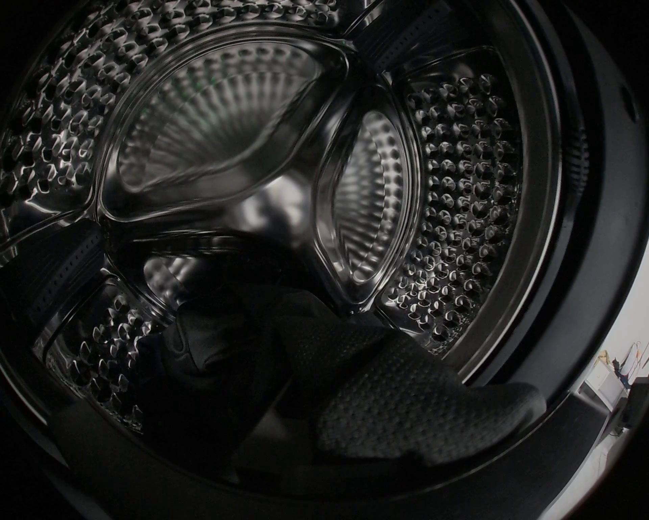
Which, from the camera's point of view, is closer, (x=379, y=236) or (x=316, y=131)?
(x=316, y=131)

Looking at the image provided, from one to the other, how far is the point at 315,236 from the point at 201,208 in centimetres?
13.9

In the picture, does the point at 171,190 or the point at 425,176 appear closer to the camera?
the point at 171,190

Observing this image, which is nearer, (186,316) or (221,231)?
(186,316)

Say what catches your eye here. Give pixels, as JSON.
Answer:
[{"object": "perforated steel drum", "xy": [364, 189]}]

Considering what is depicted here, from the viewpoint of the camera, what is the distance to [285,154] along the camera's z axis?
0.169 meters

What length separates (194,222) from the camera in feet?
0.548

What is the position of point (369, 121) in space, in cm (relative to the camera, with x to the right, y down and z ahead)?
(6.9, -20.5, 21.4)

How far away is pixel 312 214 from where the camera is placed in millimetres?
210

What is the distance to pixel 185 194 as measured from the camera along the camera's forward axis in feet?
0.503

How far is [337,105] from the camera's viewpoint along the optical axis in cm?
17.8

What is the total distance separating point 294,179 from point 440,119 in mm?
234

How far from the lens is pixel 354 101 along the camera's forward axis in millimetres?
181

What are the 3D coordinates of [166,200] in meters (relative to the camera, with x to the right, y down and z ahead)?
(-0.176, -0.066, 0.149)

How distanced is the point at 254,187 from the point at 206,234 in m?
0.079

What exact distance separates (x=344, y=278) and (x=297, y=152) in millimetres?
204

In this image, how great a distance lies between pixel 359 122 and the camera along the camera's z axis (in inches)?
7.98

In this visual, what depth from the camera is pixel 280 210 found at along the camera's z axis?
0.193m
